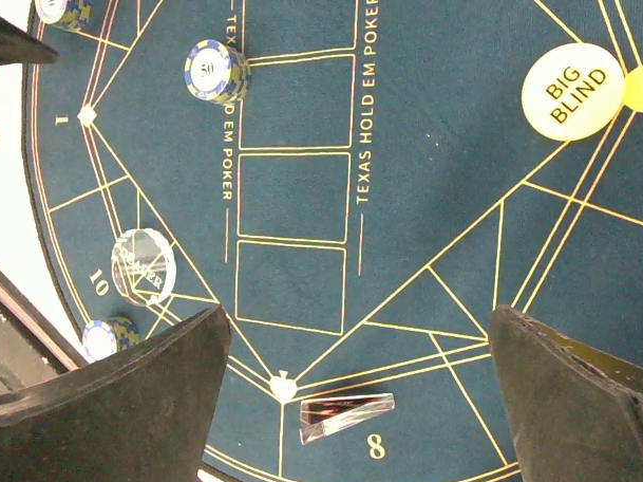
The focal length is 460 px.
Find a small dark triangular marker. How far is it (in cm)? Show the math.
Pixel: (328, 414)
Endpoints: (301, 423), (378, 394)
Apparent size = sqrt((378 - 301)^2 + (423 - 394)^2) = 82 px
True size: about 5.4 cm
Depth = focal length * true size / apparent size = 460 * 5.4 / 82 = 30.3 cm
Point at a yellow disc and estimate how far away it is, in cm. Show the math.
Pixel: (571, 94)
Endpoints: (573, 43), (573, 140)
Apparent size = 140 - 43 = 97 px
True size: about 5.1 cm
Depth = focal length * true size / apparent size = 460 * 5.1 / 97 = 24.2 cm
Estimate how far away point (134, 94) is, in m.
0.369
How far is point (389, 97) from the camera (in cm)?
28.7
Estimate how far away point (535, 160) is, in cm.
25.7
